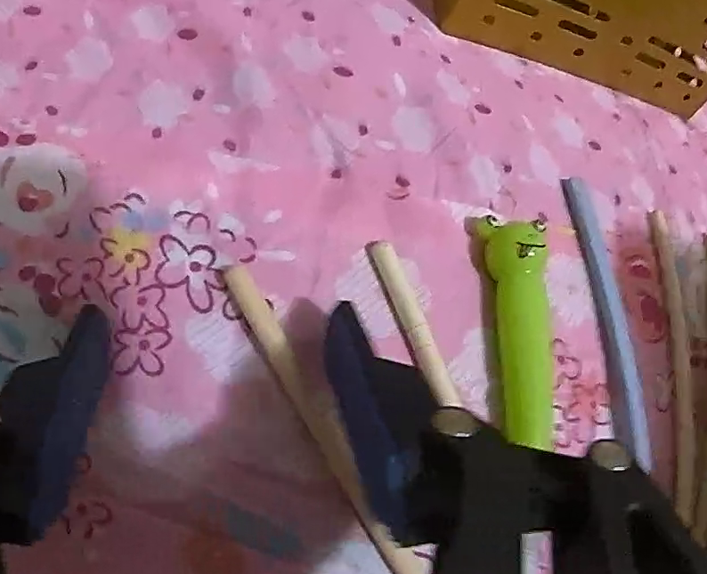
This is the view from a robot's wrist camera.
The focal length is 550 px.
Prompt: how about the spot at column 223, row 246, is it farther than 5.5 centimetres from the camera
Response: yes

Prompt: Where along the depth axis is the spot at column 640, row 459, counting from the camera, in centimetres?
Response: 15.5 centimetres

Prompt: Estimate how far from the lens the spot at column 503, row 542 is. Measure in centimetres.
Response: 6.4 centimetres

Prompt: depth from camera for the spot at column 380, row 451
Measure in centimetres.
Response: 8.7 centimetres

